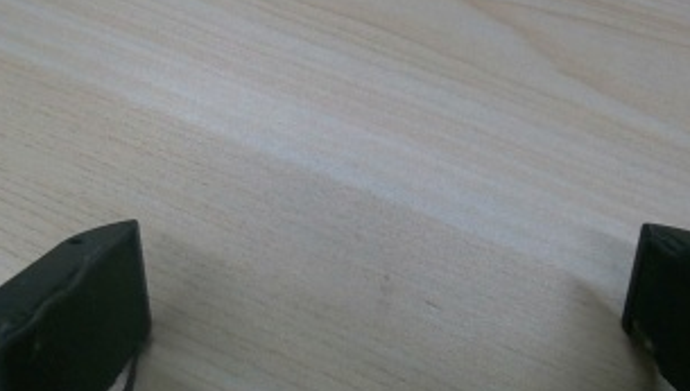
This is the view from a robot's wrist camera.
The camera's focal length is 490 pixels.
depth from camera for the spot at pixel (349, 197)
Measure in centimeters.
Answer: It's roughly 11.2 centimeters from the lens.
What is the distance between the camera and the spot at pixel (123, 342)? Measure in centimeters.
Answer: About 7.6 centimeters from the camera.
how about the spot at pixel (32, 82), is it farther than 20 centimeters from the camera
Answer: No
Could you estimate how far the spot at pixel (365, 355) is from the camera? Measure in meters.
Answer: 0.096 meters from the camera.
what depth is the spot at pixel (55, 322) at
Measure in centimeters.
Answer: 6.0 centimeters.
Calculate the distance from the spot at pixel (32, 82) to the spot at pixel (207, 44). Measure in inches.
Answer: About 1.8 inches.
